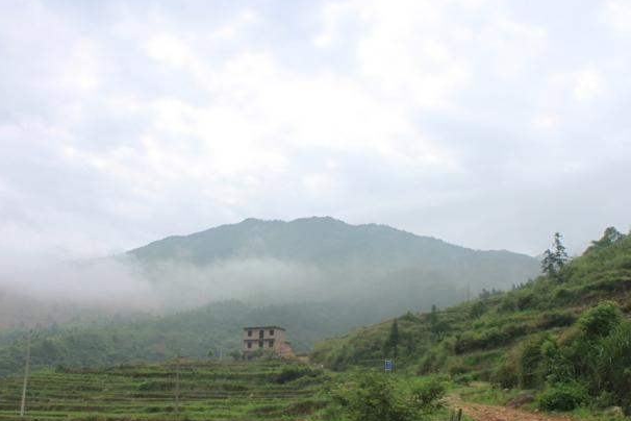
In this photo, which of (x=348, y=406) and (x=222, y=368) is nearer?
(x=348, y=406)

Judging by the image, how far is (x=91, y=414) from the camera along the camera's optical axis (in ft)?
116

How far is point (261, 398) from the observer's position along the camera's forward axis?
166 ft

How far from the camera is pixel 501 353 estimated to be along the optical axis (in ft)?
133

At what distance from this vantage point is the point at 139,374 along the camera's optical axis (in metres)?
69.3

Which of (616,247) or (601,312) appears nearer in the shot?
(601,312)

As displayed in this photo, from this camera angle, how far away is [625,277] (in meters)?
44.6

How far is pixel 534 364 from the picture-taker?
25.9m

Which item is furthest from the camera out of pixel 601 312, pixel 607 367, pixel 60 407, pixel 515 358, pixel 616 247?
pixel 616 247

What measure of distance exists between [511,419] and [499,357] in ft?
73.8

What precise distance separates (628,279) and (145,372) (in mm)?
57730

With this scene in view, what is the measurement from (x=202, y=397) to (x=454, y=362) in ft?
85.6

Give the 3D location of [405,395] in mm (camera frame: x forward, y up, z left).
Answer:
(9714, -3430, -1662)

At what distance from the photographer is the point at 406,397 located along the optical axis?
965 centimetres

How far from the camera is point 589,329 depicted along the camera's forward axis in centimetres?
2250

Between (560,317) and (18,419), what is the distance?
42.9 m

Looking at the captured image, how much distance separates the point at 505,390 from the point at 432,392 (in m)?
18.7

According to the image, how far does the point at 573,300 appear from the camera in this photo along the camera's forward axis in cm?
4811

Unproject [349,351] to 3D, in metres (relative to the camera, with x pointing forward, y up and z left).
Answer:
(77.58, -20.93, -4.96)

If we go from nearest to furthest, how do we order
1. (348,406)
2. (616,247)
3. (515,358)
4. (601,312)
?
(348,406) → (601,312) → (515,358) → (616,247)

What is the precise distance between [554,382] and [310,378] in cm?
4232

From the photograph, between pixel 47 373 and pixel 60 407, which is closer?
pixel 60 407

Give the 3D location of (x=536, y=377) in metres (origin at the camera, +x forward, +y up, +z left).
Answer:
(24.72, -7.83, -10.31)
